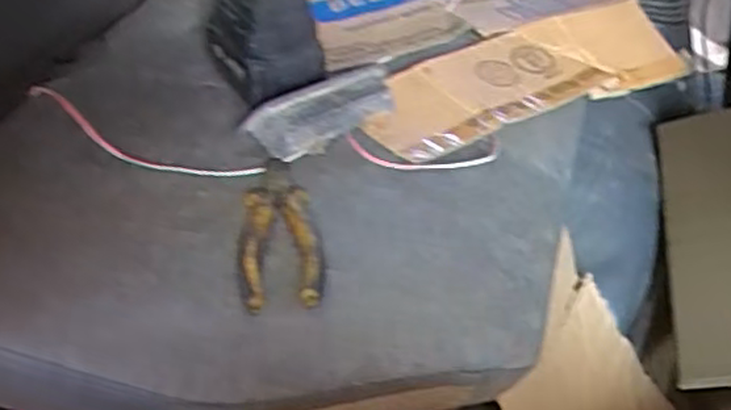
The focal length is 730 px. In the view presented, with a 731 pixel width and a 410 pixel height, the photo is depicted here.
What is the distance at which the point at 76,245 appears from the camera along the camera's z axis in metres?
0.507

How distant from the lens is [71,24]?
72.7cm

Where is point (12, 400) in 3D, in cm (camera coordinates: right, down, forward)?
(-21.9, 12.1, 45.4)

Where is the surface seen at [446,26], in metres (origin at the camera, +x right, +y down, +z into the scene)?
(0.088, -0.195, 0.802)

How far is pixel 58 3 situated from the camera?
2.358 feet

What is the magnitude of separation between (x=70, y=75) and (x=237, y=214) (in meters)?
0.275

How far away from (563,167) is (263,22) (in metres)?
0.299

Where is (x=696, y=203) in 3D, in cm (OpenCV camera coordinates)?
(39.3, -0.2, 87.0)

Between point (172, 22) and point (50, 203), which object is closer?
point (50, 203)

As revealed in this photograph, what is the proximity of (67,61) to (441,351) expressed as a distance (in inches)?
19.13

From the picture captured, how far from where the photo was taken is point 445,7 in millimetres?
840

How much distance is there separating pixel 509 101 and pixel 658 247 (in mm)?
326

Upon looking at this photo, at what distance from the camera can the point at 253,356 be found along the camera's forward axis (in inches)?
17.64

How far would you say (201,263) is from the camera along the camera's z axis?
0.497m

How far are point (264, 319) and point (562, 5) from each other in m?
0.590

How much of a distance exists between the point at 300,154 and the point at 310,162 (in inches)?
0.43

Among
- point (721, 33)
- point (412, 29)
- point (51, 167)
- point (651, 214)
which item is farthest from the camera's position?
point (721, 33)

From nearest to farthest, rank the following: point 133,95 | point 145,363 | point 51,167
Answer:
point 145,363 → point 51,167 → point 133,95

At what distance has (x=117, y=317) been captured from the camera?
0.464 m

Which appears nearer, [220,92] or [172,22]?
[220,92]

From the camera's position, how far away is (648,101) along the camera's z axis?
1.113 meters

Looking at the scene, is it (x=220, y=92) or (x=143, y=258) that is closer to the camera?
(x=143, y=258)

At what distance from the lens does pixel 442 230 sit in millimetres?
557
